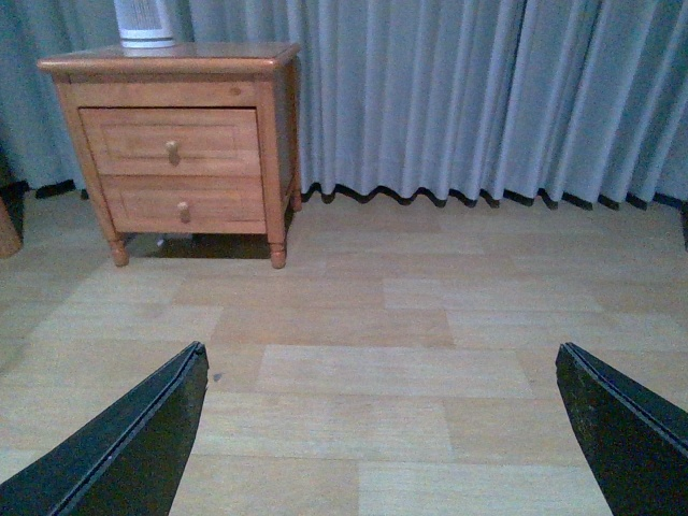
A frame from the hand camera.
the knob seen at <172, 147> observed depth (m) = 0.917
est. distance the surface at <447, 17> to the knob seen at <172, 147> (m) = 0.755
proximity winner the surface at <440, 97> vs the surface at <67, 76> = surface at <67, 76>
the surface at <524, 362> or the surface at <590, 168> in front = surface at <524, 362>
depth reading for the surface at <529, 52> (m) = 1.083
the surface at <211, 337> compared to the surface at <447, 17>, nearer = surface at <211, 337>
